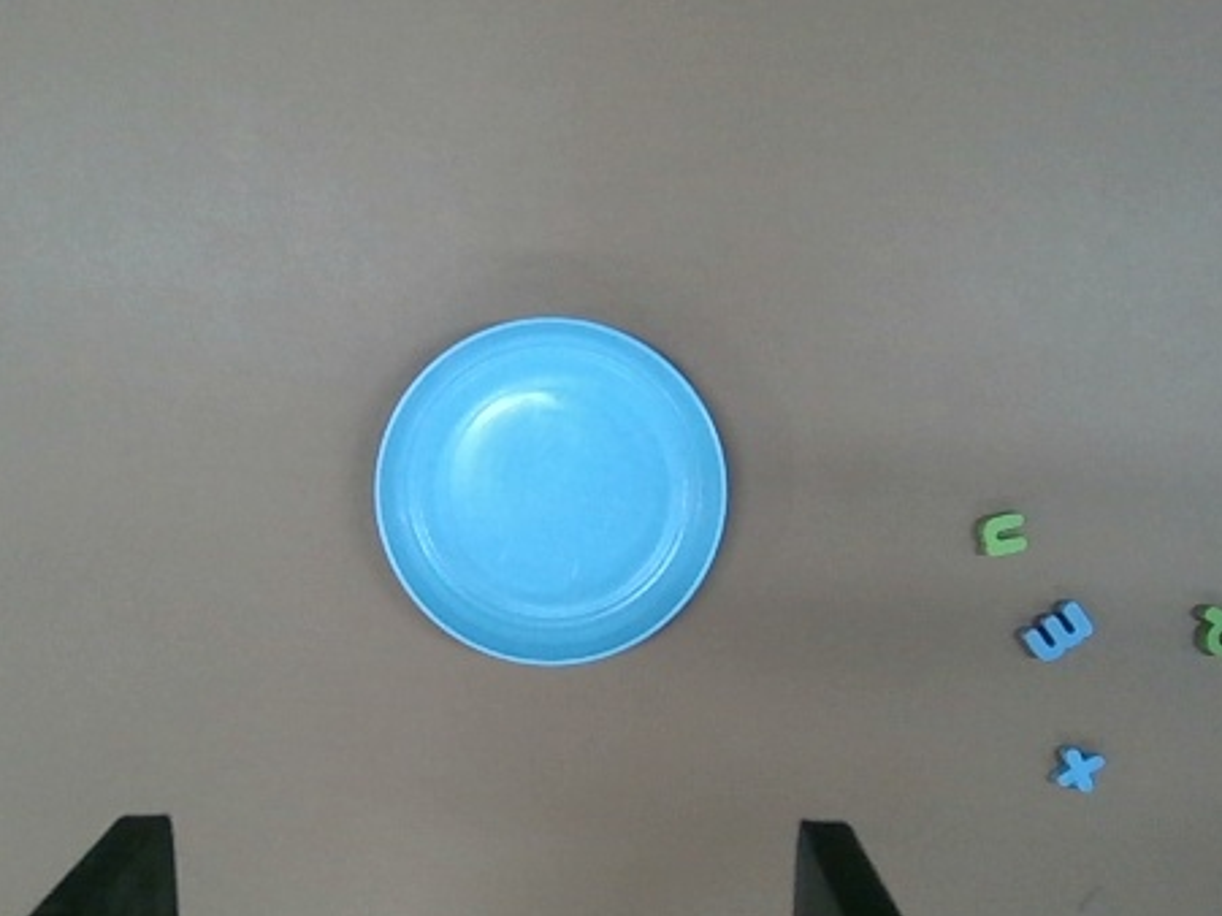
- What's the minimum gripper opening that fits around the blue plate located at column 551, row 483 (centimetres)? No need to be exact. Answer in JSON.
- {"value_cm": 20}
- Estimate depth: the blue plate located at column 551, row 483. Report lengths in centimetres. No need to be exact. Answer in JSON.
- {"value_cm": 62}
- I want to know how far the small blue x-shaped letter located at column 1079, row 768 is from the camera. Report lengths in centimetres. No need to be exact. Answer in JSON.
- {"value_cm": 64}
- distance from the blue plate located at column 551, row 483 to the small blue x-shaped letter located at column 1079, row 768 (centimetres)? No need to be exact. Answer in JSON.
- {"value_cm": 37}
